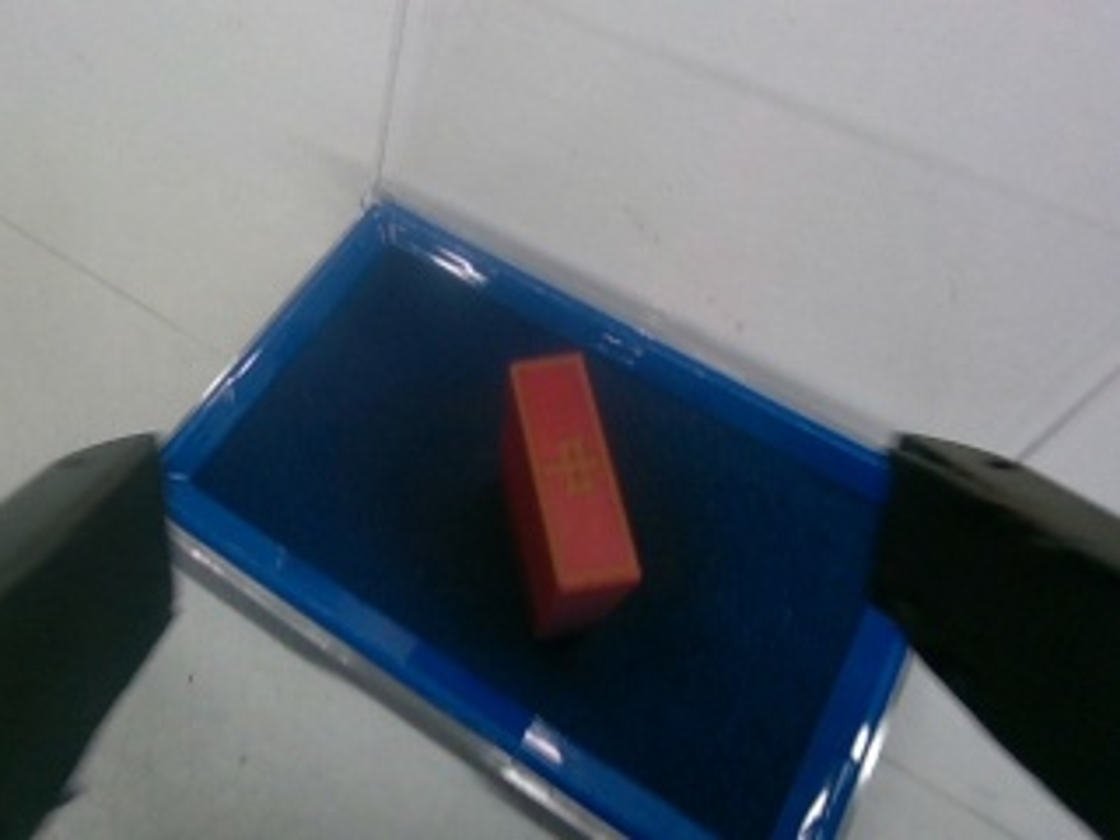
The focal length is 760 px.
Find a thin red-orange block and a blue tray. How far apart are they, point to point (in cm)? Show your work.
Thin red-orange block: pixel (582, 572), depth ≈ 9.3 cm
Blue tray: pixel (691, 719), depth ≈ 12.6 cm
Difference in the image plane ≈ 3.9 cm
Depth difference = 12.6 − 9.3 = 3.3 cm
Total distance = √(difference in the image plane² + depth difference²) = √(3.9² + 3.3²) = 5.1 cm
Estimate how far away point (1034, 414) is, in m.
0.164
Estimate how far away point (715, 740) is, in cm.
12.4
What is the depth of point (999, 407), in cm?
16.5
